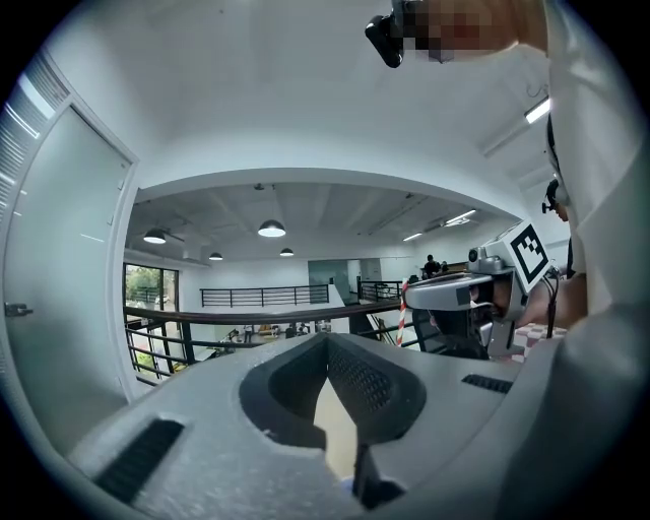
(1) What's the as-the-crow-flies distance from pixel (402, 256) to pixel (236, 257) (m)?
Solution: 8.370 meters
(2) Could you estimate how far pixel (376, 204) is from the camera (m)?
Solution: 4.807 meters
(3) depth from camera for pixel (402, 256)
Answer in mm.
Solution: 7827 millimeters
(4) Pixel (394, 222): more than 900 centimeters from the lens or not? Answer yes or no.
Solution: no
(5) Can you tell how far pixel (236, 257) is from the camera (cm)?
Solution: 634.4 centimeters
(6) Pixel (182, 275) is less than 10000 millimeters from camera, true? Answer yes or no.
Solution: yes
